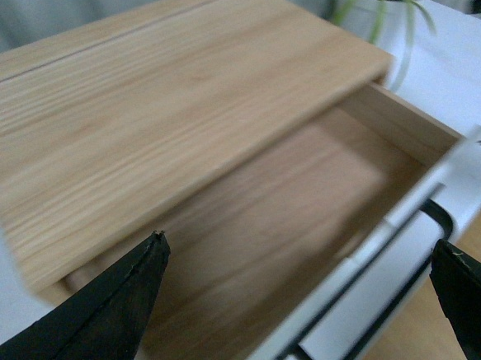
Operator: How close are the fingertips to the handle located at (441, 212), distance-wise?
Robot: 23.0 cm
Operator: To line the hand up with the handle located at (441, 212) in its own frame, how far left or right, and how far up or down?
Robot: 14.4 cm right / 10.5 cm down
